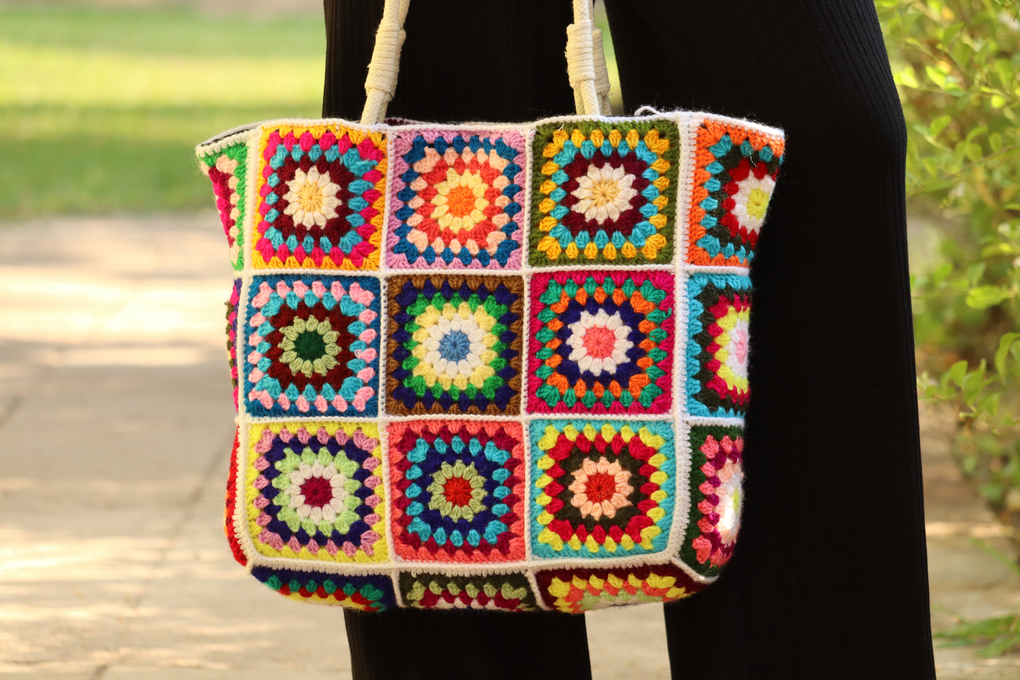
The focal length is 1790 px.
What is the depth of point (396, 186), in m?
1.268
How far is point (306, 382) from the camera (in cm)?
127.2
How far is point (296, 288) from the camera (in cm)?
127.1
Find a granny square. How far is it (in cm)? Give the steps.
Position in the image: (613, 586)
Opposite edges: (540, 590), (703, 584)
Size in pixels = √((703 − 540)² + (590 − 584)²) = 163 px
Real size ≈ 11.5 cm
Distance from the camera = focal length × real size ÷ size in pixels = 1790 × 11.5 ÷ 163 = 126.3 cm
